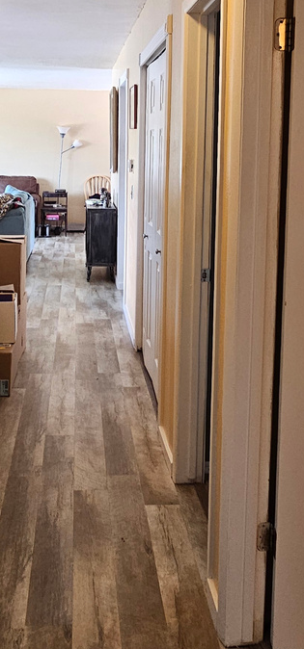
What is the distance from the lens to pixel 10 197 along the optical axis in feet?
22.2

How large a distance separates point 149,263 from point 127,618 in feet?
7.42

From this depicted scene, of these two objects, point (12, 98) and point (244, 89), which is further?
point (12, 98)

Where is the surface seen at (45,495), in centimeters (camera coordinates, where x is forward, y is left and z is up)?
(287, 45, -68)

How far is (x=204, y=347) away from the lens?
2807 millimetres

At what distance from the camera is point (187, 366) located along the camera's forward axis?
2.82 metres

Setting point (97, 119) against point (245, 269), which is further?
point (97, 119)

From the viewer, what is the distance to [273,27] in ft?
5.27

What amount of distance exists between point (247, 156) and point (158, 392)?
6.63ft

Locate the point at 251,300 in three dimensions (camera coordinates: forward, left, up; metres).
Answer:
(1.81, -0.27, 0.08)

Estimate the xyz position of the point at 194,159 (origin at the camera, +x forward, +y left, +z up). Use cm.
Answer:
(257, -17, 68)

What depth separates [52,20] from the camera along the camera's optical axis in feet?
13.9

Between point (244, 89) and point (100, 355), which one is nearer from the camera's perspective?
point (244, 89)

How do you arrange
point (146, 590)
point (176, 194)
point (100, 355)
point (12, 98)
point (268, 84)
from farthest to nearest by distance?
point (12, 98) → point (100, 355) → point (176, 194) → point (146, 590) → point (268, 84)

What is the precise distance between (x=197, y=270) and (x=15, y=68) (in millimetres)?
6335

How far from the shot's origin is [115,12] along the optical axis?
397cm

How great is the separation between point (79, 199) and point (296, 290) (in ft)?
27.8

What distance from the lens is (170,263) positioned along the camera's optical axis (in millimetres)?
3049

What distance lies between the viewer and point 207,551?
249 centimetres

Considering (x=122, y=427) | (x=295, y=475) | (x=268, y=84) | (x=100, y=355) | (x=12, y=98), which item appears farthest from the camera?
(x=12, y=98)

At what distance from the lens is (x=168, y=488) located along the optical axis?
116 inches

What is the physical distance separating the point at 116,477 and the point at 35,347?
1877 mm

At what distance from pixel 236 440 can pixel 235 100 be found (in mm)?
949
